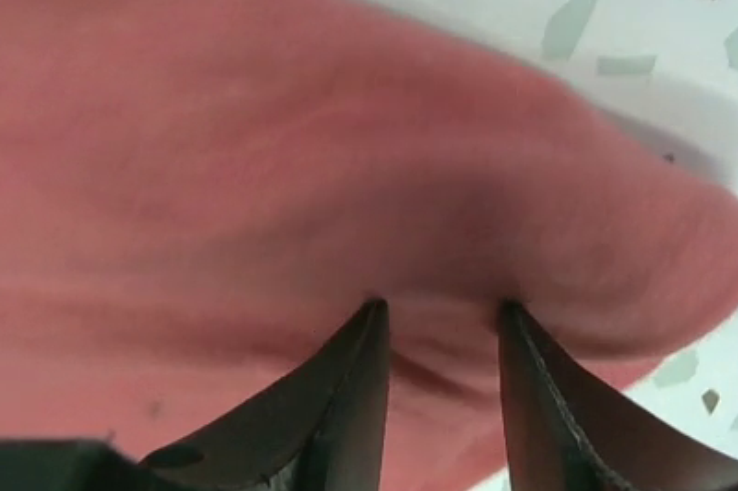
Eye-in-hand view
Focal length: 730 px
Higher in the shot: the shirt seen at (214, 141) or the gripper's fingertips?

the shirt seen at (214, 141)

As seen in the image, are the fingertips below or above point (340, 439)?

above

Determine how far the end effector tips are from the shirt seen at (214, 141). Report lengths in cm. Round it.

6 cm

